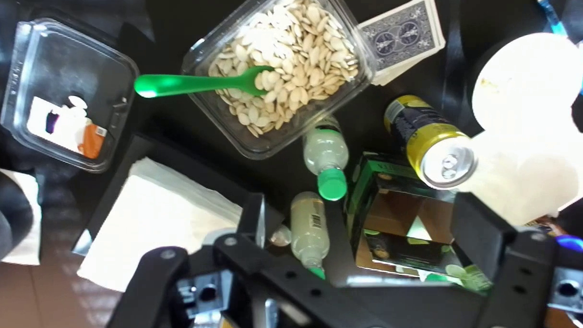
**Question:** Can you estimate how far pixel column 380, row 17 is from the card deck at pixel column 402, row 36?
**Answer:** Approximately 3.5 cm

**Question:** Can you tell how far pixel column 30, row 28 is from the camera?
**Answer:** Approximately 40.5 cm

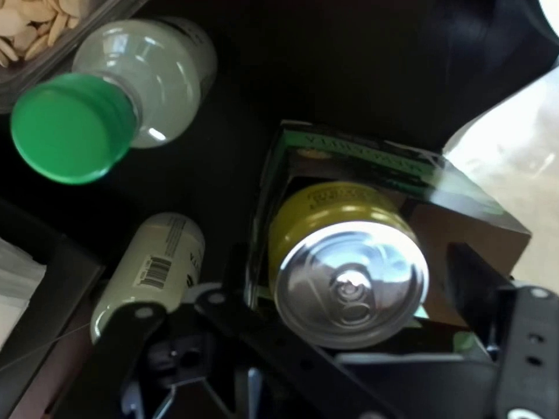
**Question:** Can you estimate how far the smooth metal can at pixel column 353, row 284 is from the thin-walled cardboard carton at pixel column 361, row 152?
**Answer:** Approximately 8.8 cm

**Question:** Can you tell how far the thin-walled cardboard carton at pixel column 361, row 152 is from the camera?
**Answer:** Approximately 21.6 cm

